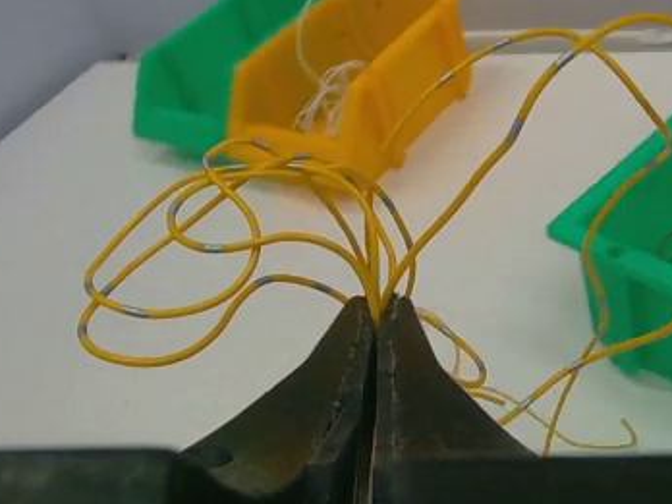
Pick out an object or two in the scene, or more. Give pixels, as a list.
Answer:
- yellow cable (636, 26)

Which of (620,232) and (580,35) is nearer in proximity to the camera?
(620,232)

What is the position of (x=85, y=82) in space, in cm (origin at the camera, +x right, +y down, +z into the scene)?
(-27.0, -18.5, 84.7)

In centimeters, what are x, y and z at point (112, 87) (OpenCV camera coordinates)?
(-23.0, -17.1, 81.0)

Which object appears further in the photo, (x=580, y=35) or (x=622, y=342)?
(x=580, y=35)

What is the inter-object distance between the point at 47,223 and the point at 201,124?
0.161 metres

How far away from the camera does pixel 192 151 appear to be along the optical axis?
60.2cm

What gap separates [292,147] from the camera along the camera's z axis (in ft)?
1.728

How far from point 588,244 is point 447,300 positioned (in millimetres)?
127

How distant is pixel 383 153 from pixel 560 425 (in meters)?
0.240

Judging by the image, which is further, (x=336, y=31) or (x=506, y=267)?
(x=336, y=31)

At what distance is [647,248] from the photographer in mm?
364

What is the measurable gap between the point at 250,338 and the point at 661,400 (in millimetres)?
233

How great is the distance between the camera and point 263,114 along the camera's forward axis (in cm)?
57.5

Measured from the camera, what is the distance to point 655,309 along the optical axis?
30.7cm

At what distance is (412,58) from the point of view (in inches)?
20.50

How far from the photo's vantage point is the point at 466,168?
512 mm

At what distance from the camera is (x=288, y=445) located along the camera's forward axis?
8.1 centimetres
